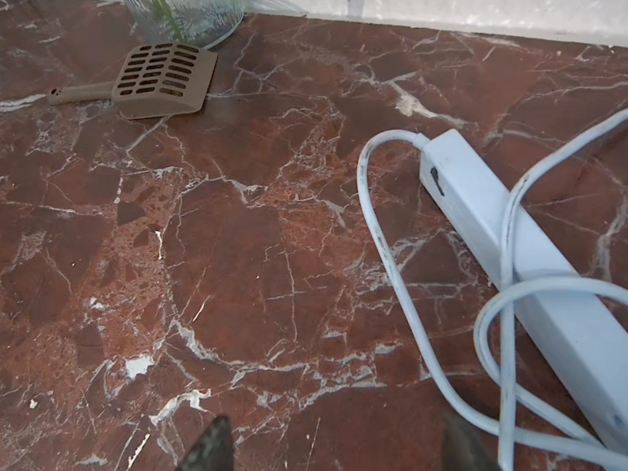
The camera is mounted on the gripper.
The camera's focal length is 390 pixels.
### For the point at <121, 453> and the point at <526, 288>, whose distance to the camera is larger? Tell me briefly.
The point at <121, 453> lies farther out.

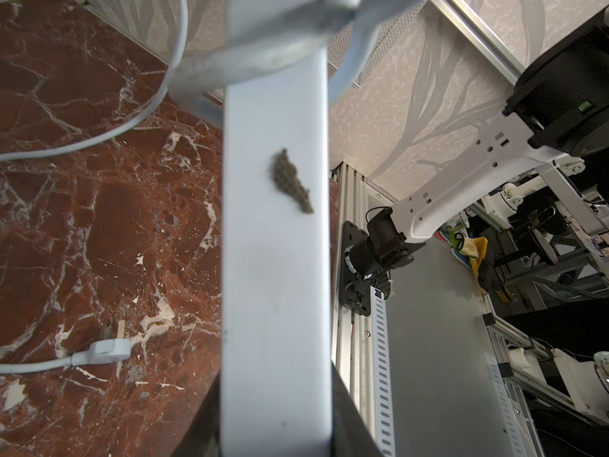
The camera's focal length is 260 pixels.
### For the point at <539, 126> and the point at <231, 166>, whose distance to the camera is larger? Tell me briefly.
The point at <539, 126> lies farther out.

